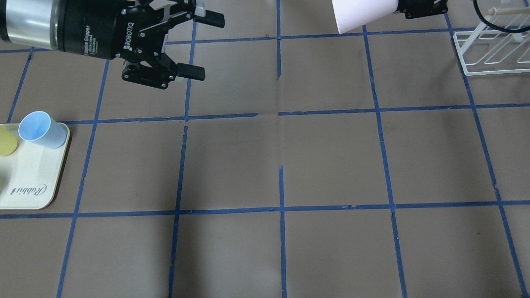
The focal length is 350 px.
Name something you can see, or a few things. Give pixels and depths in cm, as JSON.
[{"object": "cream plastic tray", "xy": [28, 177], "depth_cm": 84.2}]
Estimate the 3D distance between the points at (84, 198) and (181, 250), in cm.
27.5
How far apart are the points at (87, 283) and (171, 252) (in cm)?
18.7
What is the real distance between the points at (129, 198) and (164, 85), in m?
0.455
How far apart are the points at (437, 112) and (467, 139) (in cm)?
9.4
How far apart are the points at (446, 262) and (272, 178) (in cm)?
40.7
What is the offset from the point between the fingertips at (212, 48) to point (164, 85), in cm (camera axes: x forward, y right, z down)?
1.9, -6.9, 4.7
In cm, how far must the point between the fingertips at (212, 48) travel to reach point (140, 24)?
9.2
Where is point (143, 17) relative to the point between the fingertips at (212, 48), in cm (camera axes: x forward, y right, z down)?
-6.1, -6.7, -2.2
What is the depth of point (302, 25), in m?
0.992
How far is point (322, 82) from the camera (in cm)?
91.4
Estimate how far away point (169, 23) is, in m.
0.390
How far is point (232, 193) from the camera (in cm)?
80.5
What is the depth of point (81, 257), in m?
0.768
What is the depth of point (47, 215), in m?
0.806
